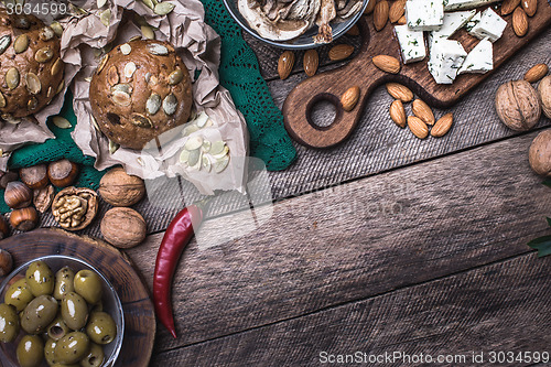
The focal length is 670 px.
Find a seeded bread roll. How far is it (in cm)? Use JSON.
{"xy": [140, 93], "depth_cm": 53.4}
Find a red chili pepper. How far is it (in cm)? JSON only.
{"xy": [171, 261], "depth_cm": 57.9}
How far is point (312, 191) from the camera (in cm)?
59.8
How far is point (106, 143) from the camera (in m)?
0.576
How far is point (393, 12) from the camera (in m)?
0.580
